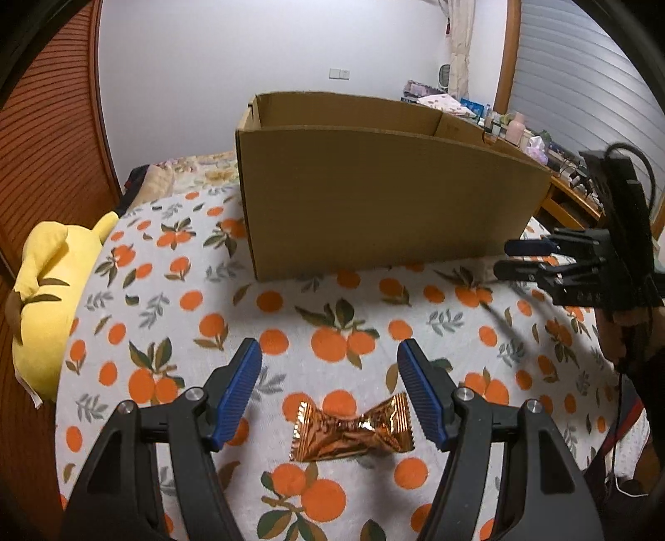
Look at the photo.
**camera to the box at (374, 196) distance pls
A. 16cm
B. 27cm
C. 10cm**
A. 16cm

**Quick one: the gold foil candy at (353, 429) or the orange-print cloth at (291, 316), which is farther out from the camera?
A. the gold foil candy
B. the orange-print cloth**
B. the orange-print cloth

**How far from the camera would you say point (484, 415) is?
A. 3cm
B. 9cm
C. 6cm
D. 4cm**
C. 6cm

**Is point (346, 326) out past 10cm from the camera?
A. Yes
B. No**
A. Yes

